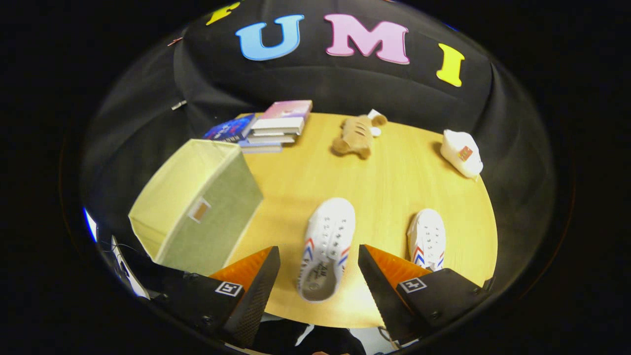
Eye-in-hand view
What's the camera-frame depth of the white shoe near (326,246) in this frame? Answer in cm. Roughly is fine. about 24 cm
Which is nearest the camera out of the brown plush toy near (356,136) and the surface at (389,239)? the surface at (389,239)
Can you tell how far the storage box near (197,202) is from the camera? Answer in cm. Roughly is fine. about 19 cm
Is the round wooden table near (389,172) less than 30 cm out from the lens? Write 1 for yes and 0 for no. 0
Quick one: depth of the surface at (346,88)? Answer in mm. about 591 mm
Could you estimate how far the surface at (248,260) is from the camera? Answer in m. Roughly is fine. about 0.11 m
